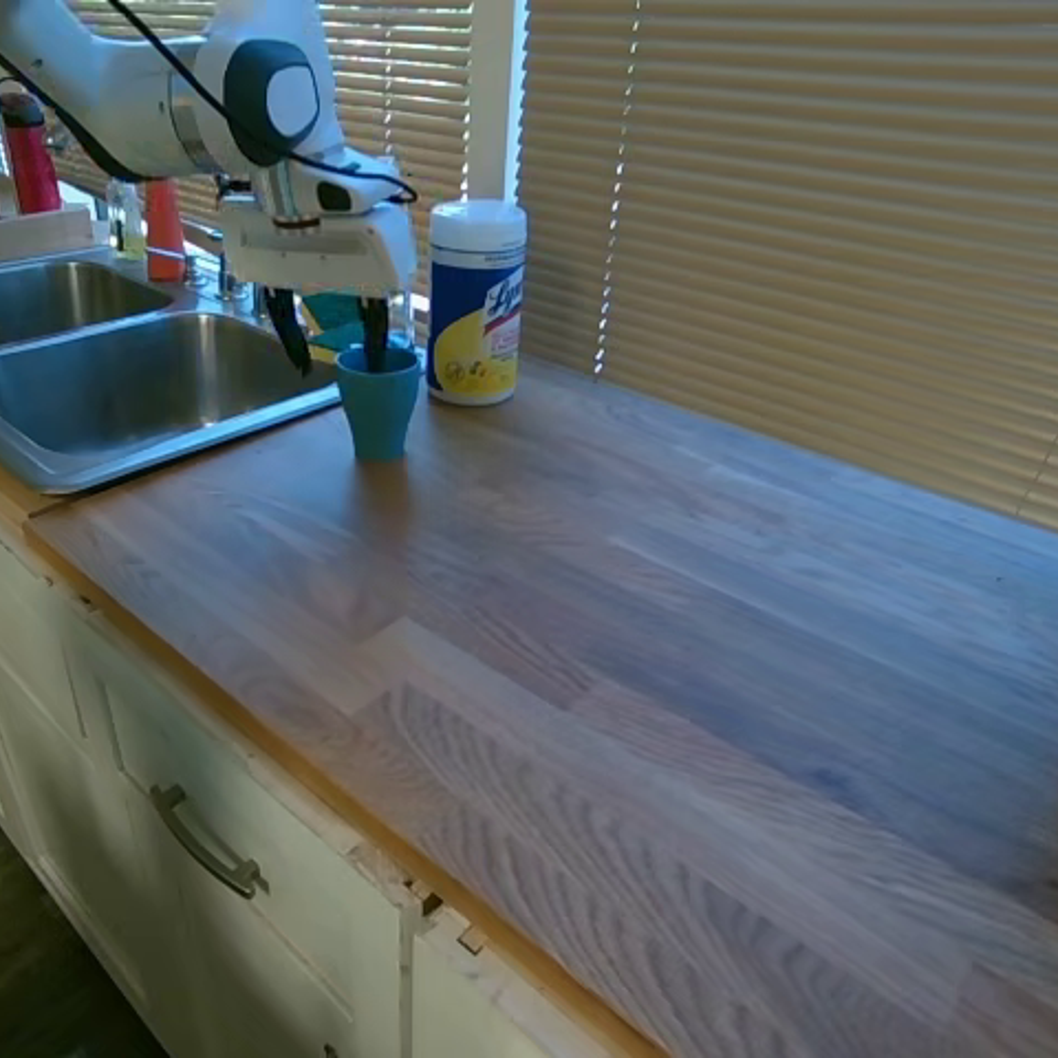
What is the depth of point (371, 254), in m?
0.741
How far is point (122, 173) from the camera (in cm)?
67.9
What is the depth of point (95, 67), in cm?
62.3
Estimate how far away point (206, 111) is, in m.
0.605
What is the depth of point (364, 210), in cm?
70.6
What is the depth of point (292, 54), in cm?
62.1
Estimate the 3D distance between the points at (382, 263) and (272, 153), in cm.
13.9
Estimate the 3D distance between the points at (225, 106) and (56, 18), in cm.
12.1
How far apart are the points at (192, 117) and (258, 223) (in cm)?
17.8
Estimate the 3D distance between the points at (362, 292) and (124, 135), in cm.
22.9
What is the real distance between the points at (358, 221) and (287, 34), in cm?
14.4
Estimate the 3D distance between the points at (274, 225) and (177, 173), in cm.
12.6
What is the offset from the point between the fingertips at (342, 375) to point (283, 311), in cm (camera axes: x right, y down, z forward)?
-5.6, -5.8, -2.3
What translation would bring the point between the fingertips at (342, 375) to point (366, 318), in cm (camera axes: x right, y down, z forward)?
2.8, -3.9, -7.4
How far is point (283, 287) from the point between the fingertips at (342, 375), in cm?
10.3
